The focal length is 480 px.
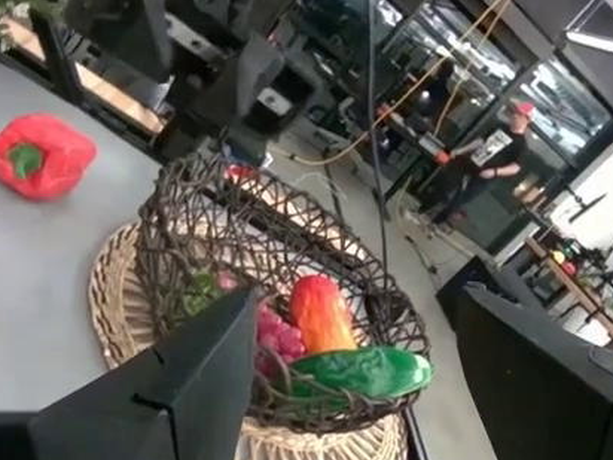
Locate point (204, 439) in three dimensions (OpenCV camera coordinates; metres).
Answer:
(-0.015, 0.031, 0.073)

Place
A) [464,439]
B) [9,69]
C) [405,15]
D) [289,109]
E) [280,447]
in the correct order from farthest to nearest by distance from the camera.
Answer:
[405,15] > [464,439] > [9,69] > [280,447] > [289,109]

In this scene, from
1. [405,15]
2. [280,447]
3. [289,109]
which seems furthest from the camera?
[405,15]

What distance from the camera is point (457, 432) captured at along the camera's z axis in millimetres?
2295

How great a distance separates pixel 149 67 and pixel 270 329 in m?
0.273

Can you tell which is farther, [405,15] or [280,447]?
[405,15]

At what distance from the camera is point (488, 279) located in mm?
3260

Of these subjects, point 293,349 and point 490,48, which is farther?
point 490,48

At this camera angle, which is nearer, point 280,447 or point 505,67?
point 280,447

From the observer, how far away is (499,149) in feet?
14.325

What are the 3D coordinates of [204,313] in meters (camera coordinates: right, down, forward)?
(-0.019, 0.016, 0.091)

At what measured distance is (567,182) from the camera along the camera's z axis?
4484mm

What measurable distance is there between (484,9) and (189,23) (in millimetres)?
4397

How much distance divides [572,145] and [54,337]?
4.992 m

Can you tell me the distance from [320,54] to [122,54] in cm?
399.1

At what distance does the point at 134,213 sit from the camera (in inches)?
21.16

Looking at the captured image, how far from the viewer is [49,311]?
37.1cm

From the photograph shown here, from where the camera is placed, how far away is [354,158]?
4.353 meters

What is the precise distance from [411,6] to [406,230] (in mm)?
1843

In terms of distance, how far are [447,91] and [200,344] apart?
4505 millimetres

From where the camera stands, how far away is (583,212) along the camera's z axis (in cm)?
414.2

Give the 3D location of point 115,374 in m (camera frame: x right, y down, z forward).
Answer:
(-0.027, 0.020, 0.068)

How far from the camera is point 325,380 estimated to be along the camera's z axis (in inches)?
14.20
